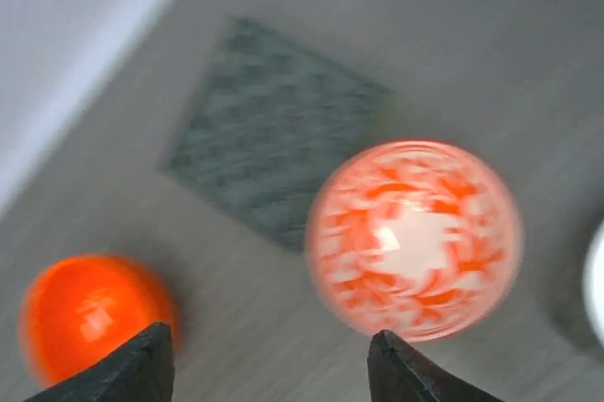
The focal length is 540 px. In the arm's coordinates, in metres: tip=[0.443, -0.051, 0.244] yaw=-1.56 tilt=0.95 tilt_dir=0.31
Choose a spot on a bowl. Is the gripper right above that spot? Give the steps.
Bowl: pixel (413, 229)
Where the gripper would land: (394, 312)
Gap right in the image ≈ 0.010 m
Gap up in the image ≈ 0.052 m
Image right, in the arm's axes = (cos(yaw), sin(yaw)) = (cos(-1.56), sin(-1.56)) = (0.011, -1.000)
Image up, in the arm's axes = (-sin(yaw), cos(yaw)) = (1.000, 0.011)
Move = gap right × image right + gap up × image up = 0.010 × (0.011, -1.000) + 0.052 × (1.000, 0.011) = (0.052, -0.009) m
Goal = tip + move = (0.443, -0.051) + (0.052, -0.009) = (0.495, -0.060) m
Length of the move = √(0.052² + (-0.009)²) = 0.053 m
Lined up (within 0.02 m)? 0.053 ≥ 0.02, so no
